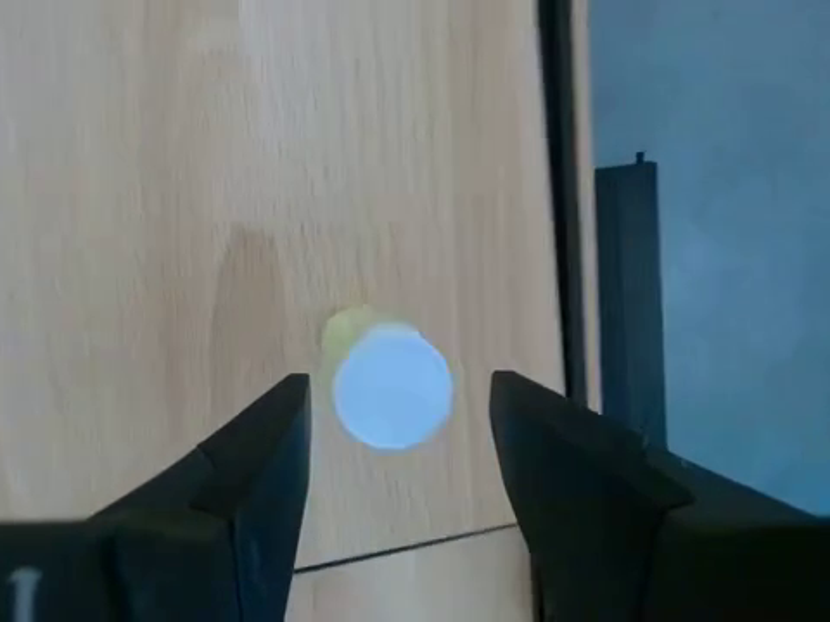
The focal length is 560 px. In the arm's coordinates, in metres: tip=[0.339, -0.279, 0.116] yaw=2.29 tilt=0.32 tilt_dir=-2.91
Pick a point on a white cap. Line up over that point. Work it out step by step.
White cap: pixel (393, 380)
Spot straight below the gripper: (384, 383)
Error right in the picture ≈ 0.001 m
Error up in the picture ≈ 0.000 m
Picture right, in the arm's axes = (cos(yaw), sin(yaw)) = (cos(2.29), sin(2.29)) = (-0.659, 0.752)
Picture up, in the arm's axes = (-sin(yaw), cos(yaw)) = (-0.752, -0.659)
Move = error right × picture right + error up × picture up = 0.001 × (-0.659, 0.752) + 0.000 × (-0.752, -0.659) = (-0.001, 0.001) m
New position = tip + move = (0.339, -0.279) + (-0.001, 0.001) = (0.338, -0.278) m
Distance to move = √((-0.001)² + 0.001²) = 0.001 m
Lined up to begin with (within 0.02 m)? 0.001 < 0.02, so yes
